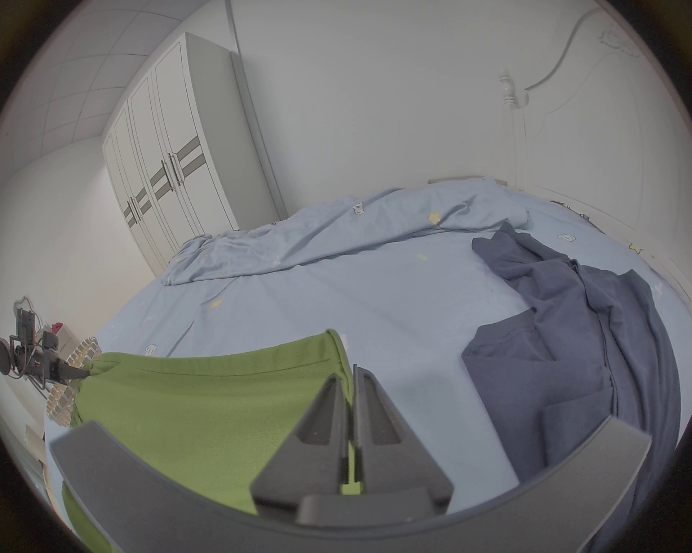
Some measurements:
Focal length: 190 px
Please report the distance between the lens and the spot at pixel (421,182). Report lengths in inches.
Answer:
46.9
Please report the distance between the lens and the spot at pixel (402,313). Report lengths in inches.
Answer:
8.9
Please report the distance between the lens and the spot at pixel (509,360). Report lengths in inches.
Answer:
4.9
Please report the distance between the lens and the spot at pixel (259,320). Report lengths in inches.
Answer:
10.9
